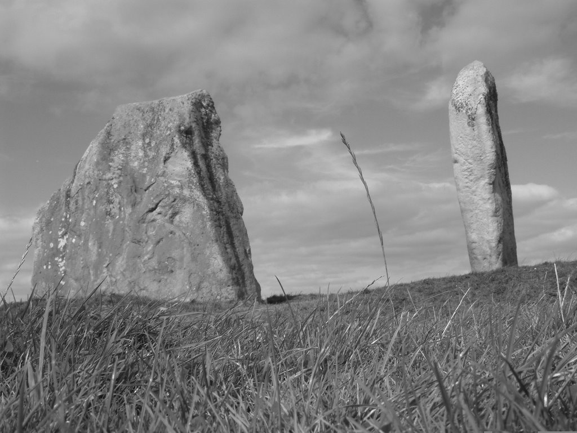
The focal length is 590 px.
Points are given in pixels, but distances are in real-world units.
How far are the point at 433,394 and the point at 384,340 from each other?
0.93 meters

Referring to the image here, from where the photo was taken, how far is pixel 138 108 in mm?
10039

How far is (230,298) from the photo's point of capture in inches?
348

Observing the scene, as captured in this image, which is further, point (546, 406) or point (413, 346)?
point (413, 346)

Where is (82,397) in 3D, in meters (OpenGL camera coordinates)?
(-0.68, -0.60, -1.96)

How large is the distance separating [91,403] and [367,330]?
3.95ft

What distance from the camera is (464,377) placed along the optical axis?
191cm

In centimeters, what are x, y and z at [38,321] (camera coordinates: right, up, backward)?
(-114, -48, -269)

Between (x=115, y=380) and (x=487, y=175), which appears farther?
(x=487, y=175)

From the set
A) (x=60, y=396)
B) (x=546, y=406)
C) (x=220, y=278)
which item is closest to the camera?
(x=546, y=406)

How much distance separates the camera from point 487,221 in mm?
10180

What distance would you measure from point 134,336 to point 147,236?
675 cm

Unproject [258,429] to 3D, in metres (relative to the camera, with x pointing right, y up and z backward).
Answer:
(-0.08, -0.60, -1.67)

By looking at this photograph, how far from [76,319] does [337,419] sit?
4.95 ft

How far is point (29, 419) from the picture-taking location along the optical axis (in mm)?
1800

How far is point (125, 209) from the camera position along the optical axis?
9469 mm

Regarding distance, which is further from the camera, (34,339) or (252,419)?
(34,339)

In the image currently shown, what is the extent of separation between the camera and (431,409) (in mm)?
1702

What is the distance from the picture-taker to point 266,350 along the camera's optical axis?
89.0 inches

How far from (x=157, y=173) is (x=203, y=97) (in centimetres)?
163

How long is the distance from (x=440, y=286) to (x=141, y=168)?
5081mm

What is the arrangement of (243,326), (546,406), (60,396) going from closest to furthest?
1. (546,406)
2. (60,396)
3. (243,326)

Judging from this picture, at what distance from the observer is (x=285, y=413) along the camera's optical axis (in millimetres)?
1752
